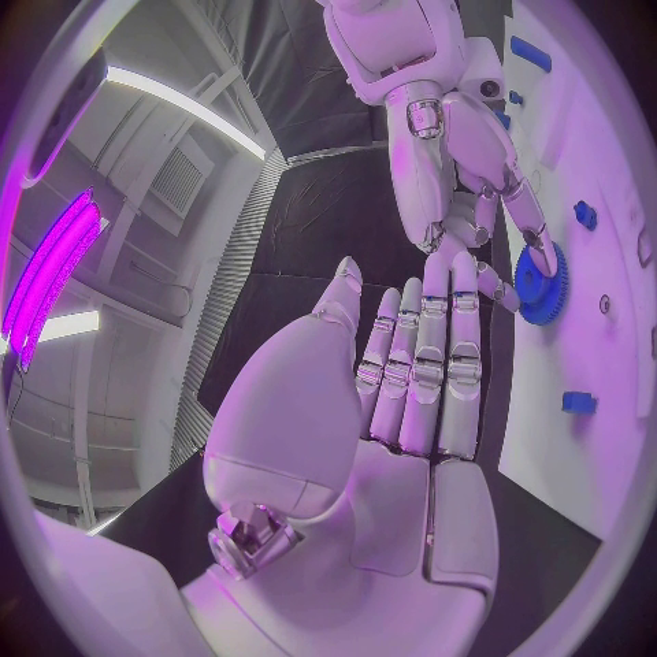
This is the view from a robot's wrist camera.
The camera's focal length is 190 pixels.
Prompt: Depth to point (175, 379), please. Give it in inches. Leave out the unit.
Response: 48.6

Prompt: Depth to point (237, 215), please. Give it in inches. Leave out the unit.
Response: 58.3

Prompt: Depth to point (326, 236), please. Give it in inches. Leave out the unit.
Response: 36.0

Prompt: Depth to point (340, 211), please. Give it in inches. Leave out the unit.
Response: 36.1

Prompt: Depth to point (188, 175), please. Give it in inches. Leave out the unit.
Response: 55.1

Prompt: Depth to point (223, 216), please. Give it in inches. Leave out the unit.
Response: 60.0

